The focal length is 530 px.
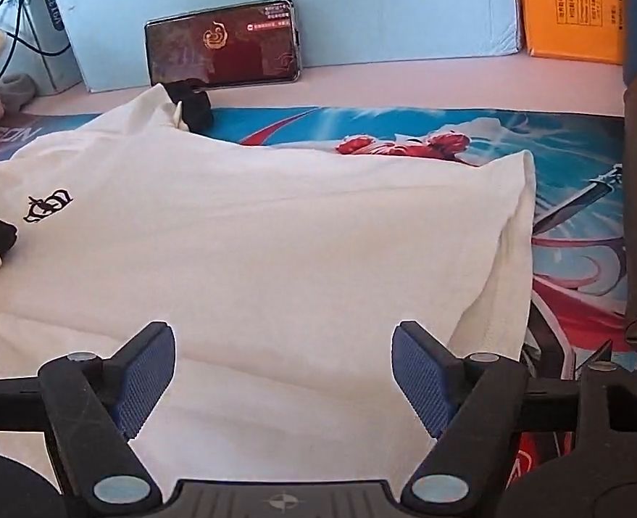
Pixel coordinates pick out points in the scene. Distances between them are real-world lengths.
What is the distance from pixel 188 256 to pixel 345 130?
6.03 inches

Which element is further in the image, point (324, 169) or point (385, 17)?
point (385, 17)

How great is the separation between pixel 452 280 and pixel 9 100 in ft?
1.947

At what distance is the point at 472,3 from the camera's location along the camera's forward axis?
40.2 centimetres

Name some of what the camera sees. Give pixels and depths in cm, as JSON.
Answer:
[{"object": "counter", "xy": [443, 87], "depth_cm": 39.1}, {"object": "white shirt", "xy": [226, 243], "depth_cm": 26.4}]

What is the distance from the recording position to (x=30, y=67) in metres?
0.588

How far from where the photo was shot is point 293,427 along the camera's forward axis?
17.3cm

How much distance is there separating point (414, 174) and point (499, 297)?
0.318ft

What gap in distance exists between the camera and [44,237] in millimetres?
304

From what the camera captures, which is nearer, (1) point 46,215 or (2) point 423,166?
(2) point 423,166

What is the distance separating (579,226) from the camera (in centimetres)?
23.5

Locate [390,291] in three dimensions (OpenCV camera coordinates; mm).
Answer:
(29, 13, 218)

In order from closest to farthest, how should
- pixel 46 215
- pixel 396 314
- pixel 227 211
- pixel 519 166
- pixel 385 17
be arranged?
pixel 396 314
pixel 519 166
pixel 227 211
pixel 46 215
pixel 385 17

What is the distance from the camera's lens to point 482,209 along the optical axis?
24.5cm

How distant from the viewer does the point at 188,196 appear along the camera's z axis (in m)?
0.311

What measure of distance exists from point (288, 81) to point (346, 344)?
32.0 cm

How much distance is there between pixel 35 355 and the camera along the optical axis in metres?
0.216

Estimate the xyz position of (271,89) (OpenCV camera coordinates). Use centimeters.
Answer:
(-4.0, -14.7, 45.4)
